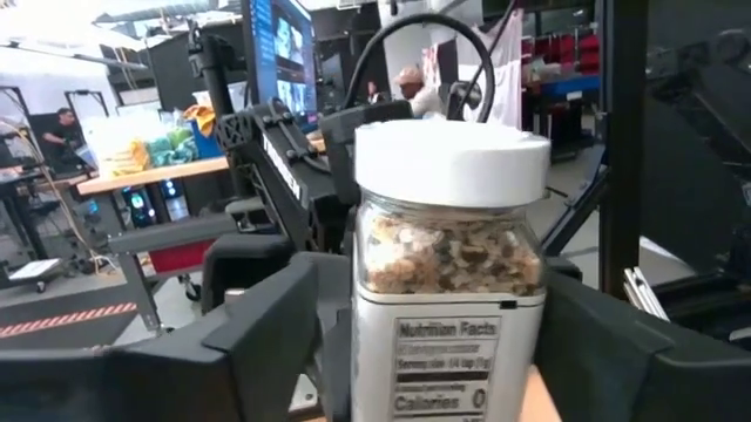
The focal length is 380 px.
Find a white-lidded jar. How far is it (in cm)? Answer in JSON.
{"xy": [450, 299], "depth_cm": 8.0}
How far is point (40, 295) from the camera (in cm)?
305.0
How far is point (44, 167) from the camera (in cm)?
345.4
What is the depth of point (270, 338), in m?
0.072
